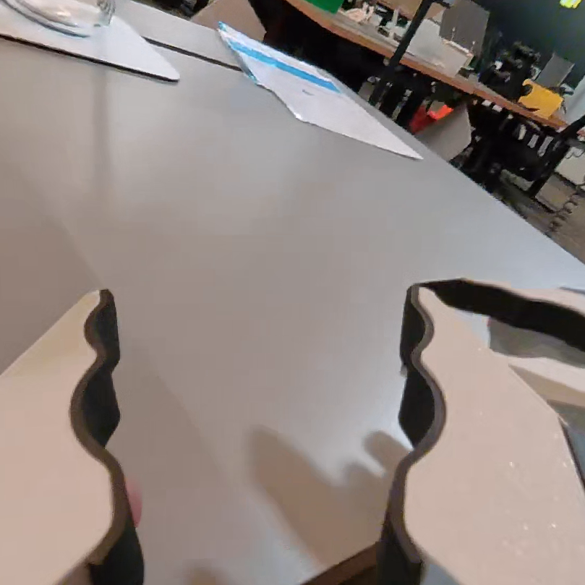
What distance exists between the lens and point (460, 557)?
6.8 centimetres

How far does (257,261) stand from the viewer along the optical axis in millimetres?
365

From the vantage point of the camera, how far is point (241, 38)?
950 millimetres

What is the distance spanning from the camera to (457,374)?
0.332 feet

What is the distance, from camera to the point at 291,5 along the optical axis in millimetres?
2720

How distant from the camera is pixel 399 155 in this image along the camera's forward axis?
0.808 meters

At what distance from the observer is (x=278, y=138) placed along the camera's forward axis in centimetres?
60.6

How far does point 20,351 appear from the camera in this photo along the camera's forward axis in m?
0.215
